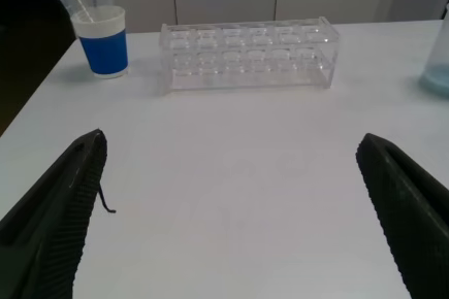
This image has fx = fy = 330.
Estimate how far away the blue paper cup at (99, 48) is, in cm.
48.8
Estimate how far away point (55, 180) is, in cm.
9.0
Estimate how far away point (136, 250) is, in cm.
28.7
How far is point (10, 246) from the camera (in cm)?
7.2
